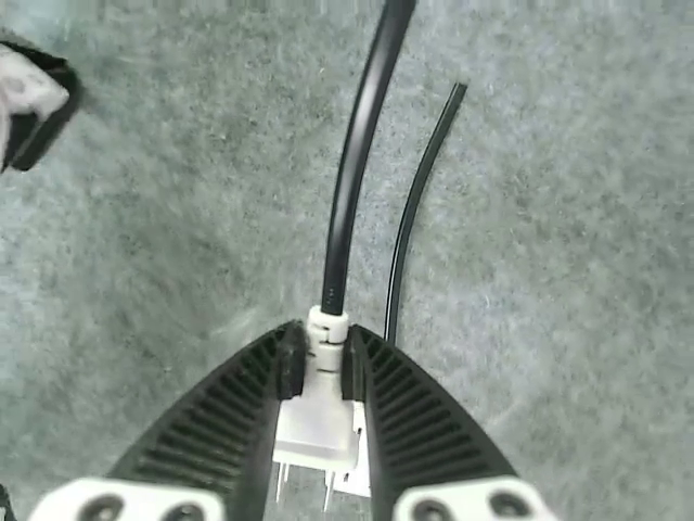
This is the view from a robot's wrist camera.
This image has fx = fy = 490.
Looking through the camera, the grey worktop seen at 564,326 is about 23.0 centimeters away.
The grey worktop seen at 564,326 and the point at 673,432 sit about 8.0 centimeters from each other.
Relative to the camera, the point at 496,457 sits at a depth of 8.6 centimeters.
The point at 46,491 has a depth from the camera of 24.1 centimeters.
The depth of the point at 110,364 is 23.0 centimeters.
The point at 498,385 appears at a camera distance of 23.5 centimeters.
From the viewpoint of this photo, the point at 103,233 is 21.9 centimeters away.
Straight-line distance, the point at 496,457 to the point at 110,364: 20.2 centimeters.
